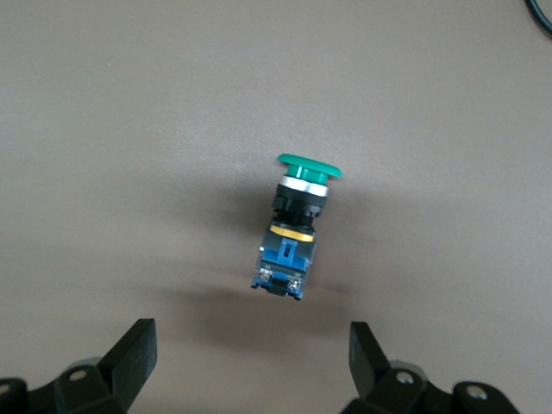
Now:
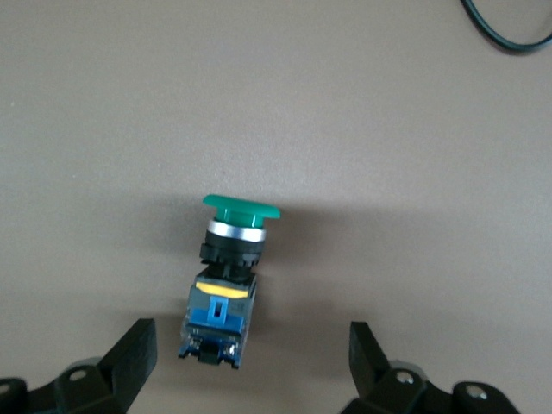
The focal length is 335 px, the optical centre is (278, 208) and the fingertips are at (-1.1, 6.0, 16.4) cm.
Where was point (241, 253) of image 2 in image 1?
[309, 204]
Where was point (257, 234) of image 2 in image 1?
[322, 190]
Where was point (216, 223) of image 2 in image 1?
[289, 178]
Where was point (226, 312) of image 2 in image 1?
[294, 253]
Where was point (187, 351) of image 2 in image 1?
[257, 283]
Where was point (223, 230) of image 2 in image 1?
[295, 184]
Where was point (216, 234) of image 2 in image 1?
[289, 187]
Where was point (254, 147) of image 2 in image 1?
[318, 115]
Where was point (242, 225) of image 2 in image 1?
[311, 181]
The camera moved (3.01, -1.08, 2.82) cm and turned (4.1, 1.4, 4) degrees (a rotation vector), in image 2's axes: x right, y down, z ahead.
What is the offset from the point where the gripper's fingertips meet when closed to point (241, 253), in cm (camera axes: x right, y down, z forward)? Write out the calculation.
Same point in image 1: (309, 204)
Lens distortion: small
With the camera's turn undone = (309, 204) rotated by (-4.1, -1.4, -4) degrees = (301, 226)
Disparity in x = 301 - 241 = 60 px
Pixels from centre = 301 - 278 = 23 px
Depth = (focal length * move right - pixels from centre * move ahead) / disparity = (335 * 3.01 - 23 * 2.82) / 60 = (1008.35 - 64.86) / 60 = 943.49 / 60 = 15.7 cm
Right of the camera = (x - centre x) * depth / focal length = (241 - 278) * 15.7 / 335 = -1.7 cm
Down from the camera = (y - centre y) * depth / focal length = (253 - 208) * 15.7 / 335 = 2.1 cm
From the fingertips = (right, down, depth) - fingertips = (-1.7, 2.1, 15.7) - (-1.1, 6.0, 16.4) = (-0.6, -3.9, -0.7) cm
If I closed now, would that point be between the fingertips? no
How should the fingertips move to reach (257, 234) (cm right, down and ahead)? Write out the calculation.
Same point in image 1: (322, 190)
Lens distortion: small
With the camera's turn undone = (322, 190) rotated by (-4.1, -1.4, -4) degrees = (313, 211)
Disparity in x = 313 - 257 = 56 px
Pixels from centre = 313 - 278 = 35 px
Depth = (focal length * move right - pixels from centre * move ahead) / disparity = (335 * 3.01 - 35 * 2.82) / 56 = (1008.35 - 98.7) / 56 = 909.65 / 56 = 16.2 cm
Right of the camera = (x - centre x) * depth / focal length = (257 - 278) * 16.2 / 335 = -1.0 cm
Down from the camera = (y - centre y) * depth / focal length = (234 - 208) * 16.2 / 335 = 1.3 cm
From the fingertips = (right, down, depth) - fingertips = (-1.0, 1.3, 16.2) - (-1.1, 6.0, 16.4) = (0.1, -4.7, -0.2) cm
If I closed now, would that point be between the fingertips? no
